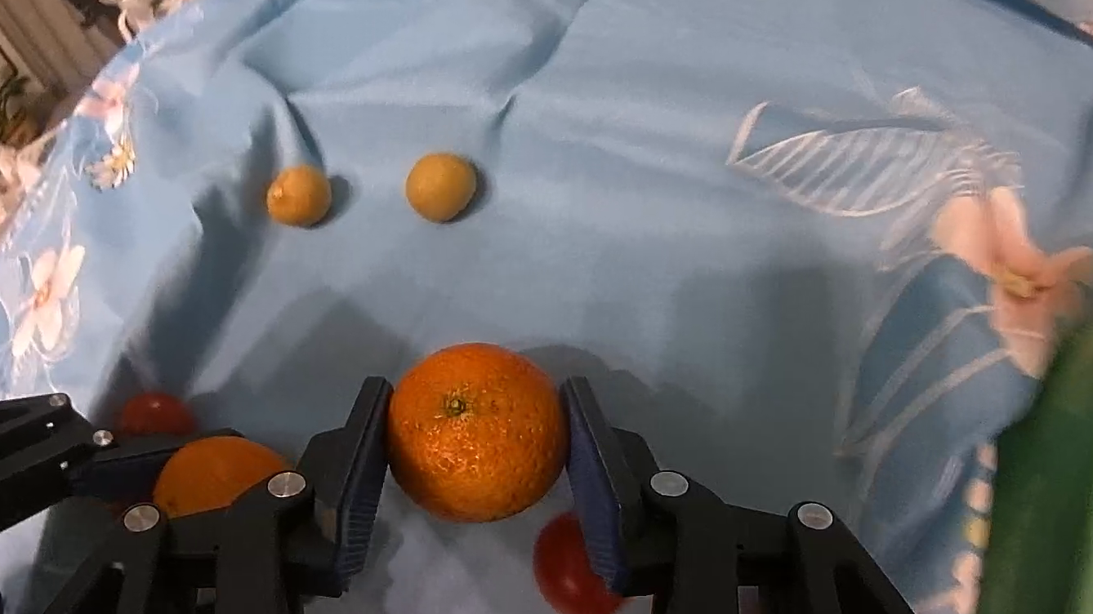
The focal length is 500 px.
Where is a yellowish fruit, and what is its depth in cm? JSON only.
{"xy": [440, 181], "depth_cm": 17.8}
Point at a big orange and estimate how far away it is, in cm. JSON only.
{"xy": [477, 424], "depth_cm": 9.4}
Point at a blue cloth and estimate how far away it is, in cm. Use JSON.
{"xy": [767, 144], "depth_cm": 14.4}
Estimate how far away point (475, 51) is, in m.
0.201
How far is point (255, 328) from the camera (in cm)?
18.4
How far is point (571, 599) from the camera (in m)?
0.099
